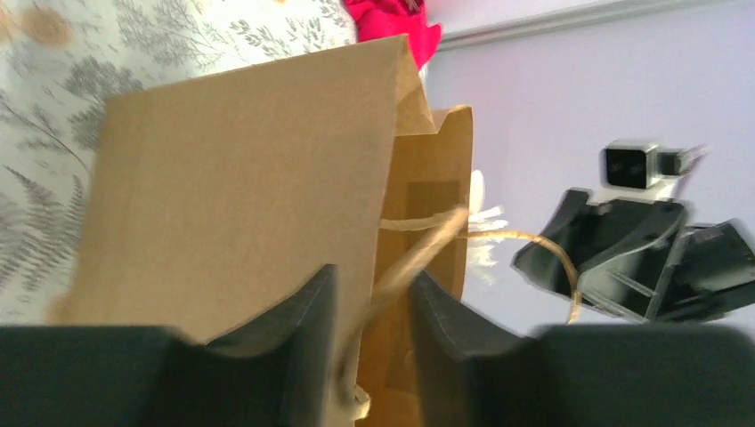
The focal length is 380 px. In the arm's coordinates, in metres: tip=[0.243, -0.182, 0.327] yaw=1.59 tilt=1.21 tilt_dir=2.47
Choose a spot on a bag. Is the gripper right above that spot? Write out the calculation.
Bag: pixel (258, 166)
Where the gripper would land: (47, 226)
Error right in the image ≈ 0.026 m
Error up in the image ≈ 0.043 m
Image right, in the arm's axes = (cos(yaw), sin(yaw)) = (cos(1.59), sin(1.59)) = (-0.019, 1.000)
Image up, in the arm's axes = (-sin(yaw), cos(yaw)) = (-1.000, -0.019)
Move = error right × image right + error up × image up = 0.026 × (-0.019, 1.000) + 0.043 × (-1.000, -0.019) = (-0.043, 0.025) m
New position = tip + move = (0.243, -0.182) + (-0.043, 0.025) = (0.200, -0.157) m
Distance to move = √((-0.043)² + 0.025²) = 0.050 m
Lined up (within 0.02 m)? 0.050 ≥ 0.02, so no
